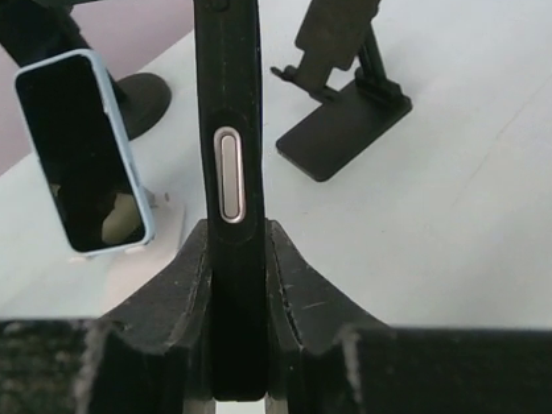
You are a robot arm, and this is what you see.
So how far away from us is the spot at pixel (215, 234) in this picture, in mm? Use a full sentence.
Answer:
The camera's distance to the spot at pixel (215, 234) comes out to 103 millimeters.
Estimate, in the real 3D scene, the distance from the spot at pixel (291, 265) to the spot at pixel (215, 234). Give it in mm. Use a full sentence.
Answer:
A string stretched from the spot at pixel (291, 265) to the spot at pixel (215, 234) would measure 17 millimeters.
Estimate the real-world distance between the spot at pixel (258, 190) and the spot at pixel (333, 215). Give it in mm. Use a full sentence.
Answer:
The spot at pixel (333, 215) lies at a distance from the spot at pixel (258, 190) of about 317 millimeters.
Depth estimate for the spot at pixel (324, 301), please. Give it in mm. Use a full sentence.
Answer:
The spot at pixel (324, 301) is at a depth of 89 millimeters.
What's farther from the viewpoint: the spot at pixel (333, 215) or the spot at pixel (258, 190)? Use a full sentence.
Answer:
Of the spot at pixel (333, 215) and the spot at pixel (258, 190), the more remote from the camera is the spot at pixel (333, 215).
